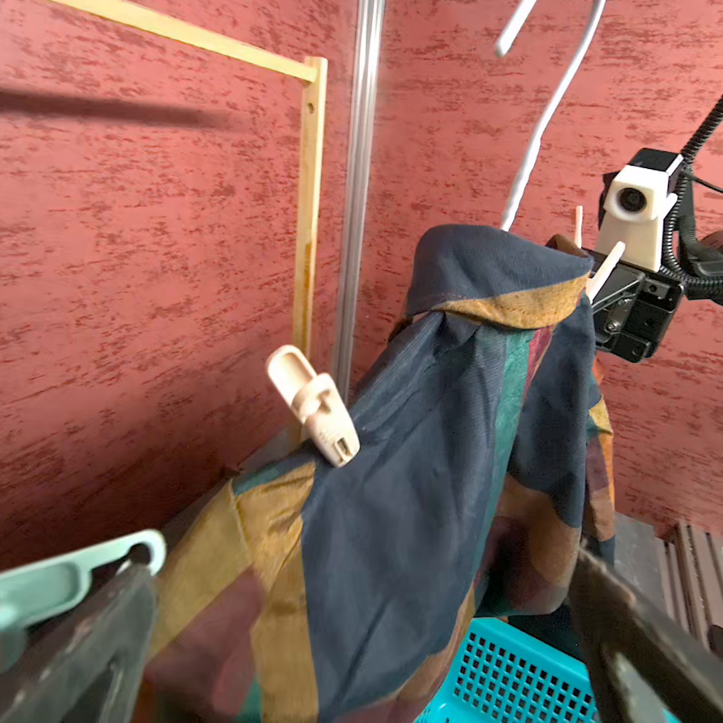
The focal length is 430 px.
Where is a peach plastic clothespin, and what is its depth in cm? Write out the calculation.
Position in the image: (315, 404)
Endpoints: (297, 416), (336, 389)
Size in the image = sqrt((336 - 297)**2 + (416 - 389)**2) = 47 px
Physical size ~ 1.7 cm
Depth = focal length * physical size / size in the image = 430 * 1.7 / 47 = 15.6 cm
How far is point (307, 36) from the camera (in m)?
0.665
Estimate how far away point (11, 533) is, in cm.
46.0
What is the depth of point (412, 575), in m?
0.179
